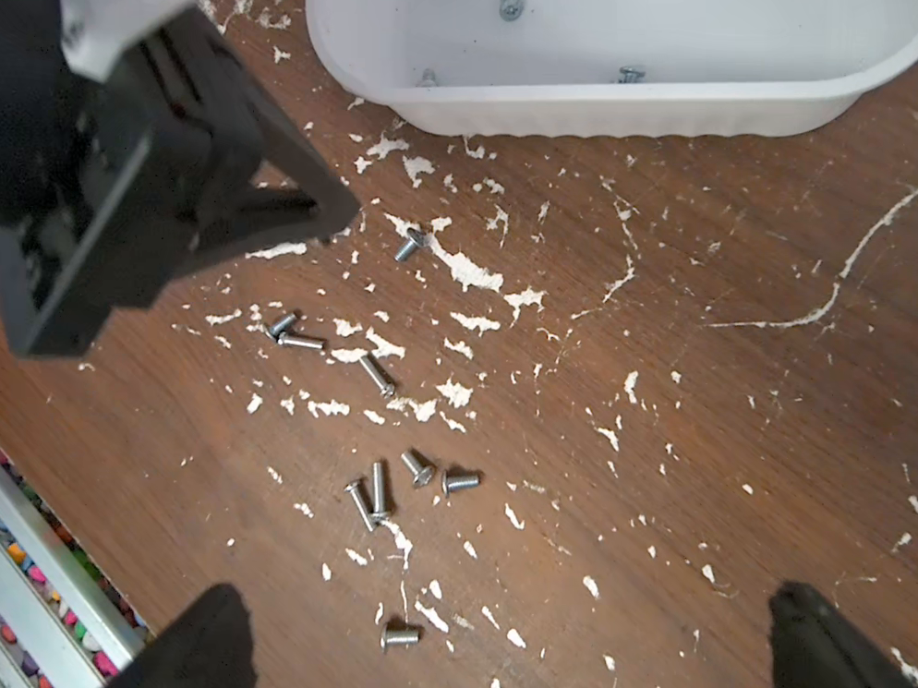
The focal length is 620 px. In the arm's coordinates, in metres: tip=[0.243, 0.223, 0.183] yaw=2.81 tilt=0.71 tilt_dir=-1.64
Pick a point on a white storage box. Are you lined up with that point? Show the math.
White storage box: pixel (571, 114)
Where the gripper would land if lowered vertically: (595, 493)
Offset right in the image: about -0.003 m
Offset up in the image: about 0.140 m
Image right, in the arm's axes = (cos(yaw), sin(yaw)) = (cos(2.81), sin(2.81)) = (-0.946, 0.326)
Image up, in the arm's axes = (-sin(yaw), cos(yaw)) = (-0.326, -0.946)
Move = offset right * image right + offset up * image up = -0.003 * (-0.946, 0.326) + 0.140 * (-0.326, -0.946) = (-0.043, -0.133) m
New position = tip + move = (0.243, 0.223) + (-0.043, -0.133) = (0.200, 0.090) m
Distance to move = sqrt((-0.043)^2 + (-0.133)^2) = 0.140 m
Lined up (within 0.02 m)? 0.140 >= 0.02, so no
